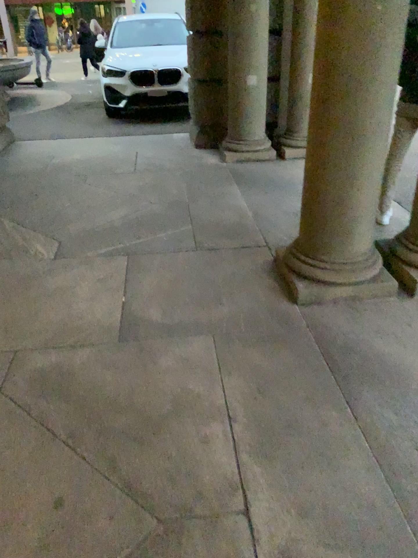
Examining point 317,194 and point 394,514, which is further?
point 317,194

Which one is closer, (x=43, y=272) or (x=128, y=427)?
(x=128, y=427)

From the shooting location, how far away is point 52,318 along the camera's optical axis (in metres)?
2.55

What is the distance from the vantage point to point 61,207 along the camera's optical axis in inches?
160

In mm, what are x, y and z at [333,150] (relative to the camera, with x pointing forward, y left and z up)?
(2359, -636, 623)

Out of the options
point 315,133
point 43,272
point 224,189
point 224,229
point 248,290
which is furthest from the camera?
point 224,189

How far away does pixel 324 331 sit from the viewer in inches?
94.9

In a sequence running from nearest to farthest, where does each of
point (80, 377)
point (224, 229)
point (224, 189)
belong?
point (80, 377) → point (224, 229) → point (224, 189)

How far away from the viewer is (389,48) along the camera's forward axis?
2.10m

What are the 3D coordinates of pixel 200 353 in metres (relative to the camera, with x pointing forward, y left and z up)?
(2.27, 0.04, -0.39)

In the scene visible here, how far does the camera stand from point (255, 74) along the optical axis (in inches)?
195

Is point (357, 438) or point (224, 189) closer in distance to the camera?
point (357, 438)

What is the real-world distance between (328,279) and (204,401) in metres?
1.10

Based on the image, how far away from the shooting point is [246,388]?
205 centimetres

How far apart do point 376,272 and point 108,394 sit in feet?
5.50

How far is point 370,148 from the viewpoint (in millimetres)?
2314

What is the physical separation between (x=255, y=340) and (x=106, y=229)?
1.76m

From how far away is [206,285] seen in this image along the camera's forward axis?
283 cm

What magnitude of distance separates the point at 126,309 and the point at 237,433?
1063 millimetres

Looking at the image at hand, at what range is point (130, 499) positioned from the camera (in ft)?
5.18

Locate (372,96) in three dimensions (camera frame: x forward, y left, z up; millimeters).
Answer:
(2188, -775, 835)

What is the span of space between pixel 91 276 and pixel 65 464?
4.65ft

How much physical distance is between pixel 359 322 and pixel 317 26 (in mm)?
1482
